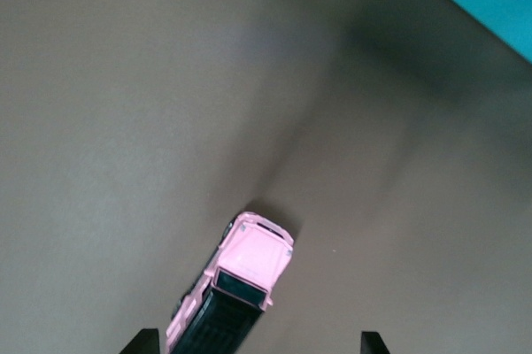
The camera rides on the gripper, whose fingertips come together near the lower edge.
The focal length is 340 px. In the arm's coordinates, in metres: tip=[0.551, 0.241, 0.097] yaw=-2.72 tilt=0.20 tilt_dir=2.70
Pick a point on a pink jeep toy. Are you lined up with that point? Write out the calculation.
Pink jeep toy: pixel (215, 315)
Spot straight below the gripper: (257, 298)
Offset right in the image ≈ -0.025 m
Offset up in the image ≈ -0.007 m
Image right, in the arm's axes = (cos(yaw), sin(yaw)) = (cos(-2.72), sin(-2.72)) = (-0.912, -0.409)
Image up, in the arm's axes = (-sin(yaw), cos(yaw)) = (0.409, -0.912)
Move = offset right × image right + offset up × image up = -0.025 × (-0.912, -0.409) + (-0.007) × (0.409, -0.912) = (0.020, 0.017) m
Target = tip + move = (0.551, 0.241) + (0.020, 0.017) = (0.571, 0.258) m
Distance to move = √(0.020² + 0.017²) = 0.026 m
Lined up (within 0.02 m)? 0.026 ≥ 0.02, so no
